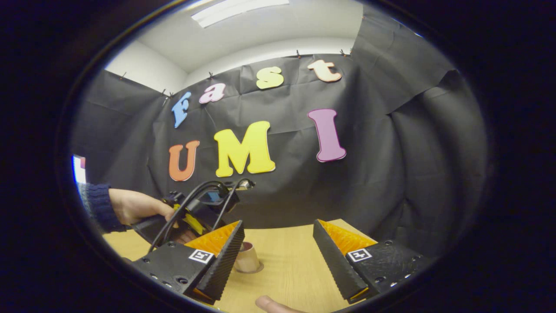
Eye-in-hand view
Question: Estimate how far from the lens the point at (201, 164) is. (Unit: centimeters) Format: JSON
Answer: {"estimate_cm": 59.3}

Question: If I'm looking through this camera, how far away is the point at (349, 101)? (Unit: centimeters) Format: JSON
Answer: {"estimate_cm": 49.0}

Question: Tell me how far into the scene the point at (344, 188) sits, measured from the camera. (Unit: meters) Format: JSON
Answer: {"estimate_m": 0.490}

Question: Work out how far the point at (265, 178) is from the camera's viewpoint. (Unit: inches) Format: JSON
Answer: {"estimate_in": 20.8}

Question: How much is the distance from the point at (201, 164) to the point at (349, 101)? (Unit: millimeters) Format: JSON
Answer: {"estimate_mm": 754}

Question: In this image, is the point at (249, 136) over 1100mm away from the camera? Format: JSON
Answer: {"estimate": false}

